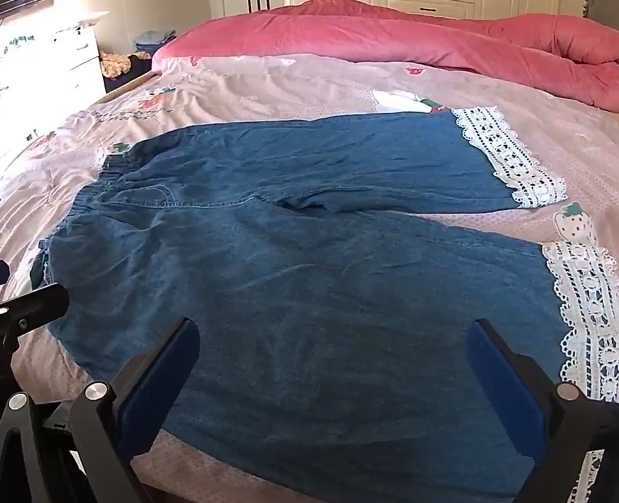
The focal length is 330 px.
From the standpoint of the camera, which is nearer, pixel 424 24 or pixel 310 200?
pixel 310 200

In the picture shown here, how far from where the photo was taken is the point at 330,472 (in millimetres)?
134

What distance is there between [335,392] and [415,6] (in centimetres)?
283.9

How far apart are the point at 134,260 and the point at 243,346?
117 mm

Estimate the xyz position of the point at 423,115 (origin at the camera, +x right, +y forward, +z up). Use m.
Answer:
(0.150, 0.388, 0.180)

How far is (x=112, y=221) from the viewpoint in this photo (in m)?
0.272

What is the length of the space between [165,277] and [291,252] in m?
0.093

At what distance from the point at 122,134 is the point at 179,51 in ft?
1.799

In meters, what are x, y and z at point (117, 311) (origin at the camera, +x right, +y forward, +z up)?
(-0.137, 0.202, -0.044)

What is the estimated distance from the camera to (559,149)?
0.324 meters

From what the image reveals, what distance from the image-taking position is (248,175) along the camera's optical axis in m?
0.330

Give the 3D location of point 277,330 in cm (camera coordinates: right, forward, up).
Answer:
(-1.9, 18.7, -4.6)

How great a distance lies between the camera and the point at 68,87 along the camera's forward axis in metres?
1.171

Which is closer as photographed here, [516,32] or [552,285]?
[552,285]

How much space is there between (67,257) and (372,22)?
2.621 ft

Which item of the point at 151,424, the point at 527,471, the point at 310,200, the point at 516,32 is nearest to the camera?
the point at 151,424

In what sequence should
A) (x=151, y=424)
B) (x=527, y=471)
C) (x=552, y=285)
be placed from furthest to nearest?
(x=552, y=285) → (x=527, y=471) → (x=151, y=424)

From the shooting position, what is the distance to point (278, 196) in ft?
0.885

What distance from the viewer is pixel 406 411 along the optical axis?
0.149 m

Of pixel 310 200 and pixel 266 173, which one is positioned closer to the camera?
pixel 310 200

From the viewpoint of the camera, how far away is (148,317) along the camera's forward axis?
0.198 metres

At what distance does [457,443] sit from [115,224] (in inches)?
12.31

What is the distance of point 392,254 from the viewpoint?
0.213 metres
